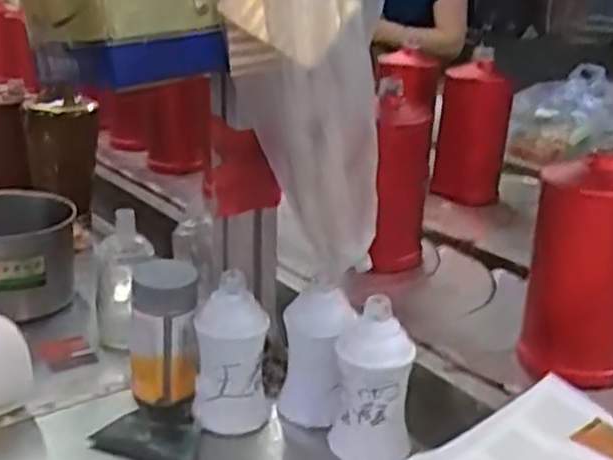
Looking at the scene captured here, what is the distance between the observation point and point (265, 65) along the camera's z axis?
1.802ft

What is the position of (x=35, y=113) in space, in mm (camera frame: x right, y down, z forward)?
(-321, -138, 924)

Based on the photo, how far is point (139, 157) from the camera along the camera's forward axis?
120.1 cm

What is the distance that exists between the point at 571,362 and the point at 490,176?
0.469 metres

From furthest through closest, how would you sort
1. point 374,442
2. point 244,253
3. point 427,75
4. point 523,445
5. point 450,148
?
point 427,75 > point 450,148 > point 244,253 > point 374,442 > point 523,445

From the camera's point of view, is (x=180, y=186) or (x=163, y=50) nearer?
(x=163, y=50)

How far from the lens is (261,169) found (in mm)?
620

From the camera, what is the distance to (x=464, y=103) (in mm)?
993

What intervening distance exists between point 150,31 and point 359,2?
0.140 m

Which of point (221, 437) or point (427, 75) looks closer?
point (221, 437)

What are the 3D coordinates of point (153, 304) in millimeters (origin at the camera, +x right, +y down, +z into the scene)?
(-117, 57, 599)

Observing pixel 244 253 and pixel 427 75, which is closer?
pixel 244 253

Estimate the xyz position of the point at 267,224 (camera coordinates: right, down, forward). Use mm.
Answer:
(-33, -5, 661)

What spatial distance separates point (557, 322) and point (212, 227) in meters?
0.313

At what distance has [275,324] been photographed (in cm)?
68.9

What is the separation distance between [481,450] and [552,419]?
65 millimetres

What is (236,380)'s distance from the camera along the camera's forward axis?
1.930 feet

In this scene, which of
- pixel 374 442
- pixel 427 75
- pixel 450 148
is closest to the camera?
pixel 374 442

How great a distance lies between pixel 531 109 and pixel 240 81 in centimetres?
97.5

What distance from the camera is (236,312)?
22.89 inches

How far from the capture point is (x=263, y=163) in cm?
61.7

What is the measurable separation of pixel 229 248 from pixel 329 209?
13.6cm

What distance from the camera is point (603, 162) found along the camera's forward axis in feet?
1.980
